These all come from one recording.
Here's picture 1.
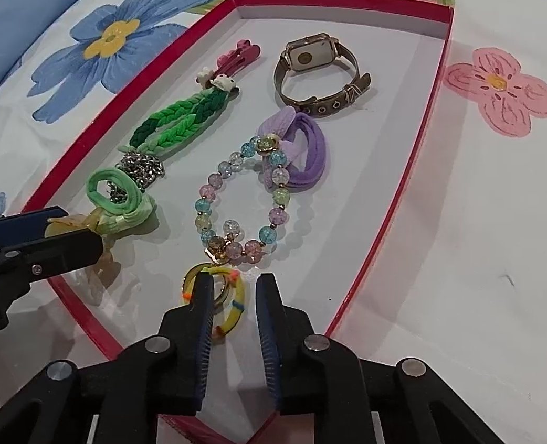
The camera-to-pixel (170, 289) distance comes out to 0.155 m.
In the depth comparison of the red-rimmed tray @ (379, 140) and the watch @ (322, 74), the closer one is the red-rimmed tray.
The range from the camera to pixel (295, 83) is 0.206 m.
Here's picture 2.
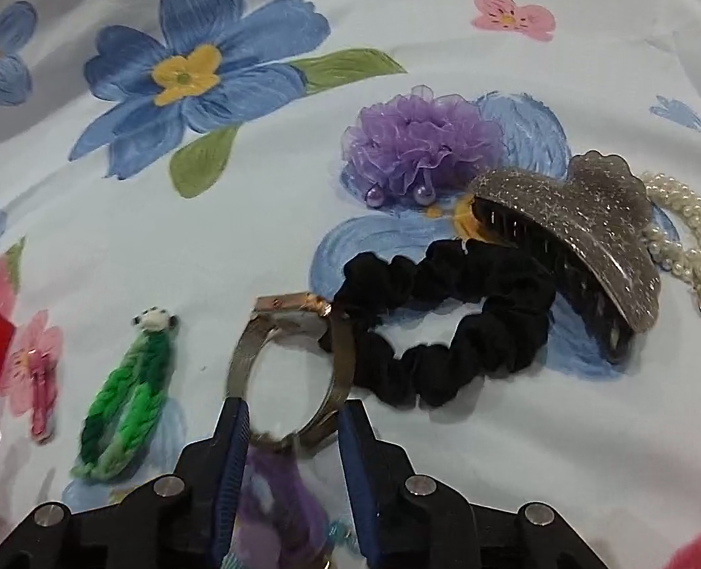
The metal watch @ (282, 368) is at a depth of 0.160 m.
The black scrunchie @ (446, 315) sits 0.147 m from the camera.
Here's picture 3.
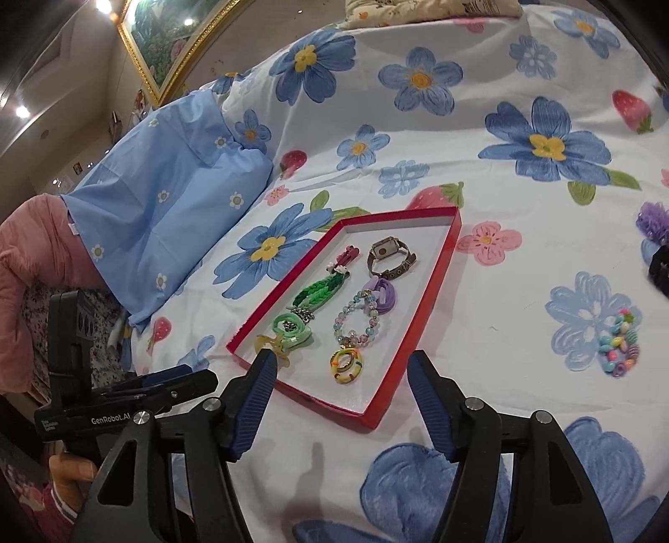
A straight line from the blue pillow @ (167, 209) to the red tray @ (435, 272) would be 0.823 m long.
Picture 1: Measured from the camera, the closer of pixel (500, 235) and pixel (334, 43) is pixel (500, 235).
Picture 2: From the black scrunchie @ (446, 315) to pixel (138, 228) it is 0.203 m.
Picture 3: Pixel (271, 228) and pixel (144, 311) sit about 0.425 m from each other.
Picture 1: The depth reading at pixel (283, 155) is 0.150 m.
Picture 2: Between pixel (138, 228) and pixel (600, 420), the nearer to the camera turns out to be pixel (600, 420).
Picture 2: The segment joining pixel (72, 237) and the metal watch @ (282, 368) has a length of 0.226 m.
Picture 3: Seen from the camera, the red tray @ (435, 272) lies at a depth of 0.238 m.
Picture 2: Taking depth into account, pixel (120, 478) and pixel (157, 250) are 0.135 m apart.
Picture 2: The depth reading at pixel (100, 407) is 0.159 m.
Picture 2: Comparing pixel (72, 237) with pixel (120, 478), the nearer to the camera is pixel (120, 478).
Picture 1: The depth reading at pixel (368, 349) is 0.120 m.
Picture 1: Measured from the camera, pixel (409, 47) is 0.196 m away.
